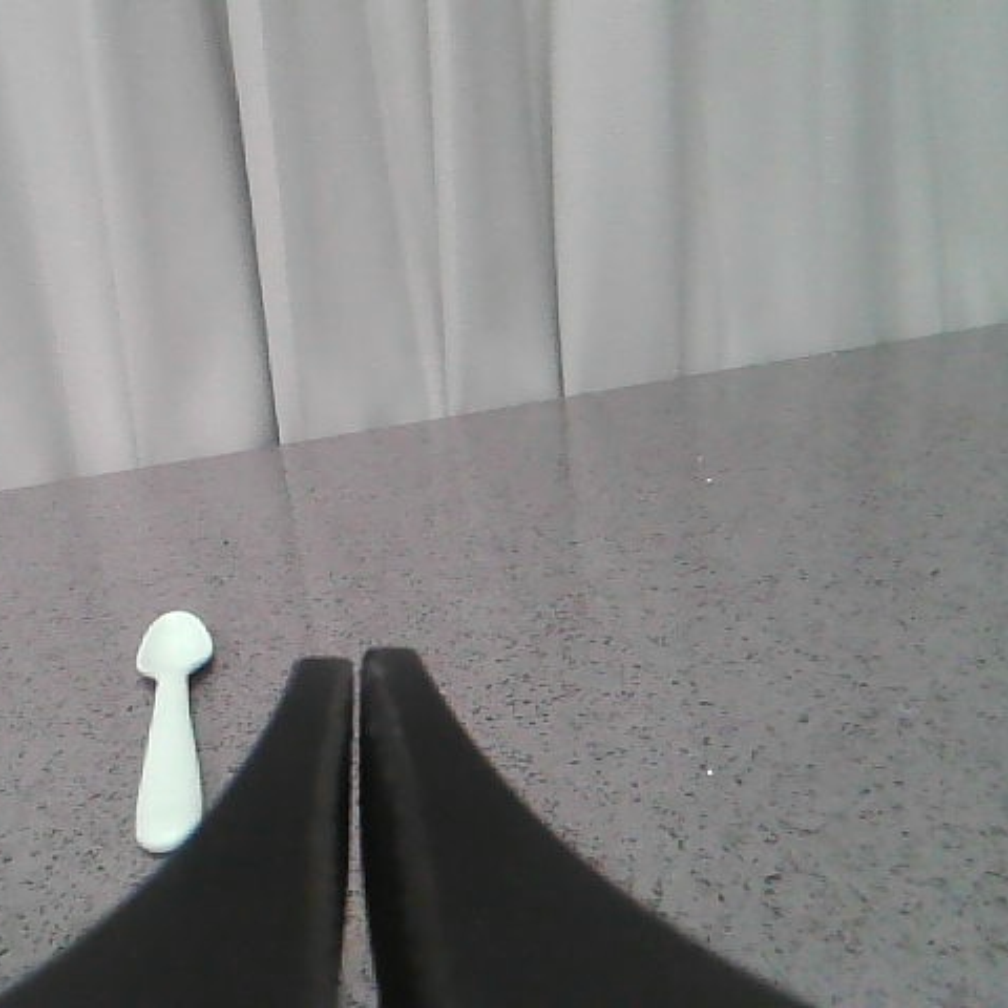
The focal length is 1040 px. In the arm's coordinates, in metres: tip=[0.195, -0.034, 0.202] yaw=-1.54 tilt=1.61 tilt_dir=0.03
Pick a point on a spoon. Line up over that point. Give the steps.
Spoon: pixel (177, 645)
Spot straight below the gripper: below the picture
Error right in the picture ≈ -0.083 m
Error up in the picture ≈ 0.298 m
Picture right, in the arm's axes = (cos(yaw), sin(yaw)) = (cos(-1.54), sin(-1.54)) = (0.031, -1.000)
Picture up, in the arm's axes = (-sin(yaw), cos(yaw)) = (1.000, 0.031)
Move = error right · picture right + error up · picture up = -0.083 · (0.031, -1.000) + 0.298 · (1.000, 0.031) = (0.295, 0.092) m
Target = tip + move = (0.195, -0.034) + (0.295, 0.092) = (0.490, 0.058) m
Length of the move = √(0.295² + 0.092²) = 0.309 m
Lined up already (within 0.02 m)? 0.309 ≥ 0.02, so no
